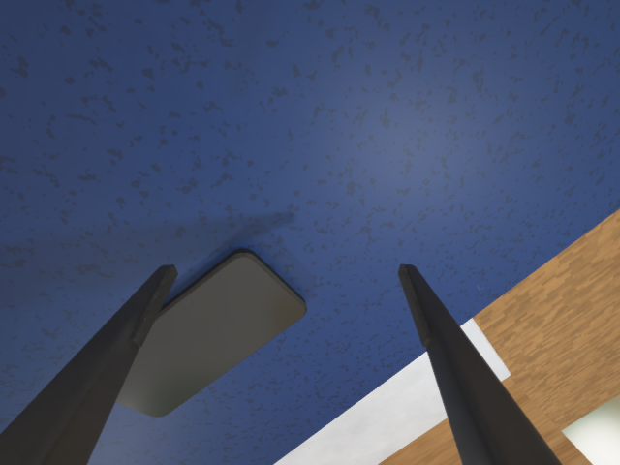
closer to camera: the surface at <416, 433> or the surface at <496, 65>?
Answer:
The surface at <496, 65>.
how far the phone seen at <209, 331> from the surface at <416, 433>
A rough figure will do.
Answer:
~29 cm.
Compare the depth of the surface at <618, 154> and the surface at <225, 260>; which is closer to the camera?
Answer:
The surface at <225, 260>.
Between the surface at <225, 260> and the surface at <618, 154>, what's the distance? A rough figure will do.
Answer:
~28 cm.
